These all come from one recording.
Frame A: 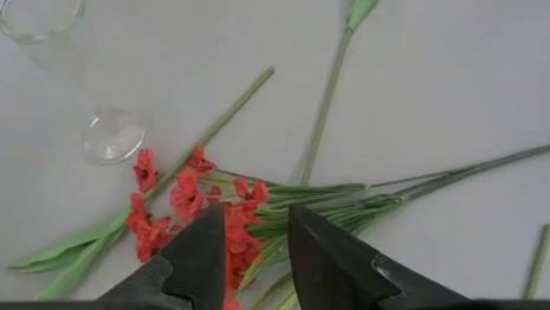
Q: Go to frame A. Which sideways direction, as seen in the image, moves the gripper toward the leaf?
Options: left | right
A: right
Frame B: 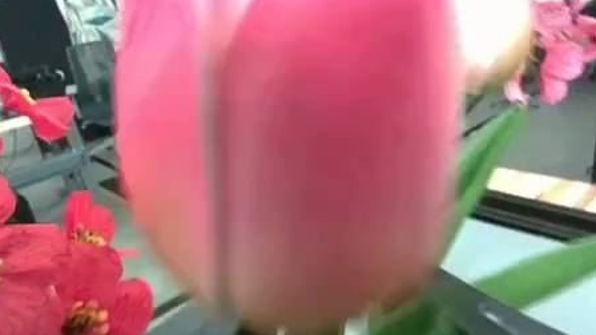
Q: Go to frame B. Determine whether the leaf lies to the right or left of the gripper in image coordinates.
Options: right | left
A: right
